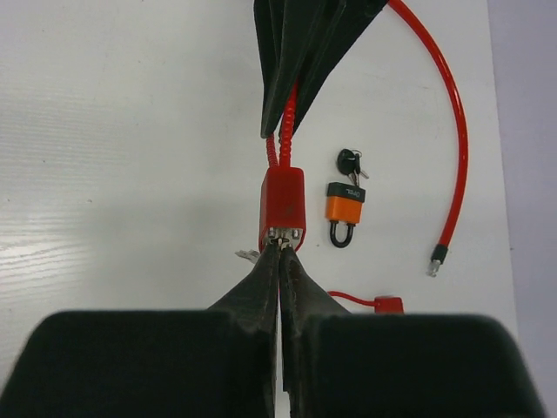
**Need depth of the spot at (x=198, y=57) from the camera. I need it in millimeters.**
Around 335 mm.

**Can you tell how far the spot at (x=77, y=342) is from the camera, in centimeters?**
Roughly 3.3 cm from the viewpoint.

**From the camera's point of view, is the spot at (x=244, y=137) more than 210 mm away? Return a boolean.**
True

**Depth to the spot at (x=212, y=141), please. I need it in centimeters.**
33.7 cm from the camera.

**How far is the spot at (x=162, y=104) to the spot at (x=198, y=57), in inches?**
That's roughly 2.5 in.

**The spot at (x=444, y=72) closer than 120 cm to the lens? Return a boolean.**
True

